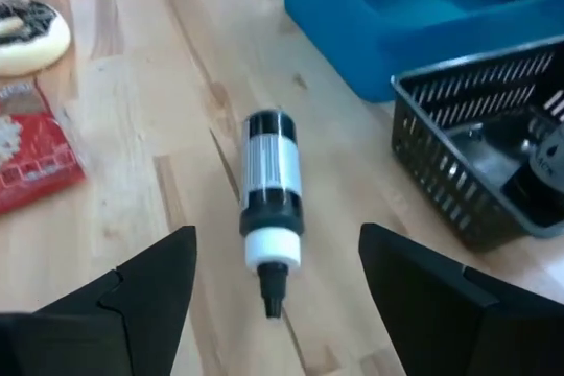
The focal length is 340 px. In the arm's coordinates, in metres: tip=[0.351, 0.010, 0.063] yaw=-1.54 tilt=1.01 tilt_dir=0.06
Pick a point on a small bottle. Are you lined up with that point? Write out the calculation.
Small bottle: at (272, 204)
Where the gripper would land if lowered straight down: (283, 302)
Offset right in the image ≈ -0.005 m
Offset up in the image ≈ 0.043 m
Image right, in the arm's axes = (cos(yaw), sin(yaw)) = (cos(-1.54), sin(-1.54)) = (0.031, -1.000)
Image up, in the arm's axes = (-sin(yaw), cos(yaw)) = (1.000, 0.031)
Move = offset right × image right + offset up × image up = -0.005 × (0.031, -1.000) + 0.043 × (1.000, 0.031) = (0.043, 0.006) m
Goal = tip + move = (0.351, 0.010) + (0.043, 0.006) = (0.394, 0.016) m
Distance to move = √(0.043² + 0.006²) = 0.043 m
Lined up (within 0.02 m)? 0.043 ≥ 0.02, so no
